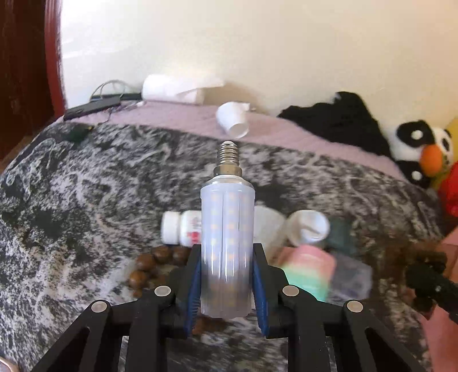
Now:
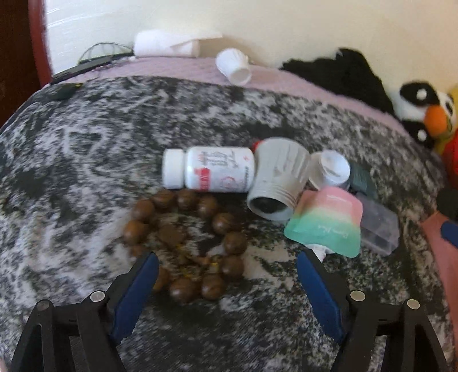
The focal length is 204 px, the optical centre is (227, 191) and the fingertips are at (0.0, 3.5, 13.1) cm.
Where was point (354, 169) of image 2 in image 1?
[333, 227]
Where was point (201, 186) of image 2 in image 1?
[193, 245]
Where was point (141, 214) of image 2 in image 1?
[143, 265]
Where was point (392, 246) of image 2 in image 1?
[362, 297]
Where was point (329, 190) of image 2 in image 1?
[304, 248]
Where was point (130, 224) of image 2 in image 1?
[134, 273]
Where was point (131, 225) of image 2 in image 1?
[135, 273]
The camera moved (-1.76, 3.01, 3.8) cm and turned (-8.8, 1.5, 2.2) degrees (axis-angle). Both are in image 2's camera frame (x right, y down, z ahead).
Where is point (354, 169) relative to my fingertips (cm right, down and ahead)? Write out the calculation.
Same point in image 1: (333, 227)
Lens distortion: too large to triangulate
Estimated depth ≈ 21.6 cm
Right of the camera ≈ 15.8 cm
Down from the camera ≈ -2.7 cm
From the fingertips = (right, down, depth) − fingertips = (15.8, -2.7, 21.6) − (0.0, 3.5, 13.1) = (15.8, -6.2, 8.5) cm
Is that point where the fingertips would close? no
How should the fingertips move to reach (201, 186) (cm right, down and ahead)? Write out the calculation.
Same point in image 1: (193, 245)
Lens distortion: too large to triangulate
Estimated depth ≈ 16.5 cm
Right of the camera = (x − centre x) × depth / focal length = (201 − 227) × 16.5 / 204 = -2.1 cm
Down from the camera = (y − centre y) × depth / focal length = (186 − 191) × 16.5 / 204 = -0.4 cm
From the fingertips = (right, down, depth) − fingertips = (-2.1, -0.4, 16.5) − (0.0, 3.5, 13.1) = (-2.1, -3.9, 3.4) cm
Is that point where the fingertips would close? no
